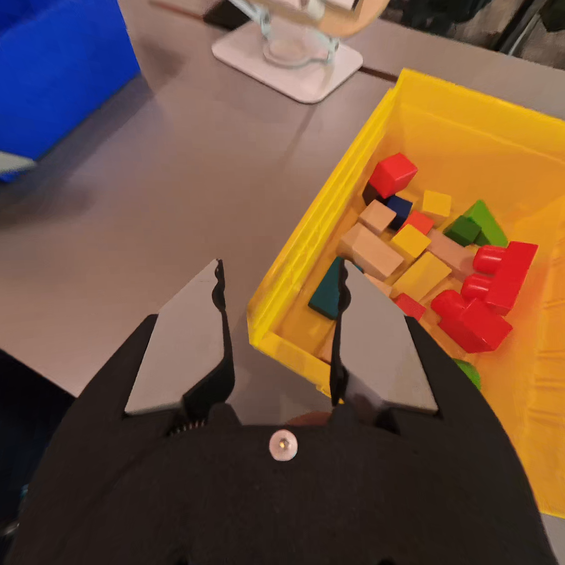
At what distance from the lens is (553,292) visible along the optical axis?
0.657ft

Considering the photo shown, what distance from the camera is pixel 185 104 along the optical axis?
0.36 m

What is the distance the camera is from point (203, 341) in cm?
7.9

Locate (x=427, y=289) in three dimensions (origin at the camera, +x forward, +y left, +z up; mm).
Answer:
(236, -144, -7)

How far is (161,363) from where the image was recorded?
7.1 cm

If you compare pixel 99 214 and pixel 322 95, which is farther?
pixel 322 95

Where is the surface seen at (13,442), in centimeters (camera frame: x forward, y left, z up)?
(22.5, 25.5, -15.1)

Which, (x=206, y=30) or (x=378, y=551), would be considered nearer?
(x=378, y=551)

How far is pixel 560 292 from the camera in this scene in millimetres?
195

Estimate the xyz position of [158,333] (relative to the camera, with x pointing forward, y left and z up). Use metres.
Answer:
(0.082, 0.043, -0.017)

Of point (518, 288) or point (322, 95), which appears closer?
point (518, 288)

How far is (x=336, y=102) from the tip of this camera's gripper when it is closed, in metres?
0.35

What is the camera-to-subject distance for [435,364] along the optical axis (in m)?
0.07

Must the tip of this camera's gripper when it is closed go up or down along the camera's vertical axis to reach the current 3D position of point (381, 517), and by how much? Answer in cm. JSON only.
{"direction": "down", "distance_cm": 5.5}

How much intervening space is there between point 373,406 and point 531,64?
67.9cm

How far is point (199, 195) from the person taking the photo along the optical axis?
0.30 metres

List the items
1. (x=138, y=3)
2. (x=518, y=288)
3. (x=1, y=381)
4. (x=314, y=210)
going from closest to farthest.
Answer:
(x=314, y=210), (x=518, y=288), (x=1, y=381), (x=138, y=3)

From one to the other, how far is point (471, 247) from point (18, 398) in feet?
1.70

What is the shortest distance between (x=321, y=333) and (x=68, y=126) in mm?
431

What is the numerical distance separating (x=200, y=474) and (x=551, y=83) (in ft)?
2.26

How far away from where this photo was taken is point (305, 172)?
1.033ft

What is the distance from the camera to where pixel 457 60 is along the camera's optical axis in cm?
41.4

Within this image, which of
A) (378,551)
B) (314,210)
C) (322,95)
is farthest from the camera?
(322,95)

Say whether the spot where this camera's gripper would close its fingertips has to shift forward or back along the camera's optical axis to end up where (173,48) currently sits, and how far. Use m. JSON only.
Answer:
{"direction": "forward", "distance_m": 0.259}

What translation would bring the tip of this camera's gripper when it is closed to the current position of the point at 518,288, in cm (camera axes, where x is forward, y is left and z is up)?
(5.2, -20.5, -2.0)

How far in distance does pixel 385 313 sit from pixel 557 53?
10.439ft
